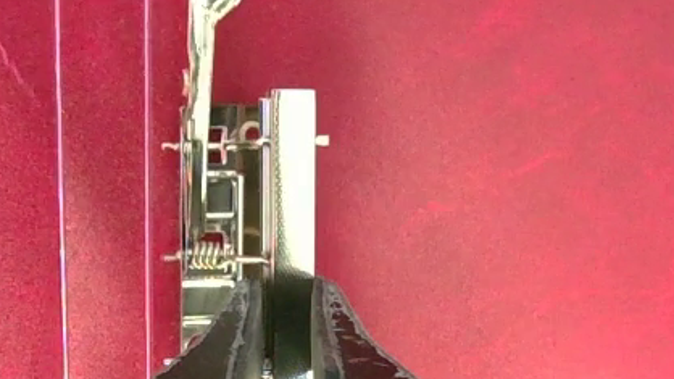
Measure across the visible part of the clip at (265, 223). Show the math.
Actual span ≈ 2.8 cm
Endpoints: (180, 218), (314, 226)
Span in pixels = sqrt((314 - 180)^2 + (226 - 218)^2) = 134 px
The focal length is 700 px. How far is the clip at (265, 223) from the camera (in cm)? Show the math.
Depth = focal length * actual span / span in pixels = 700 * 2.8 / 134 = 14.6 cm
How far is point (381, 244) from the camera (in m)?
0.167
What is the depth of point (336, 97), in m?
0.159
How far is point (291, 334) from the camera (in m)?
0.147
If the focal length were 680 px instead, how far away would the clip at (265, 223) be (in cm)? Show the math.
Depth = focal length * actual span / span in pixels = 680 * 2.8 / 134 = 14.2 cm
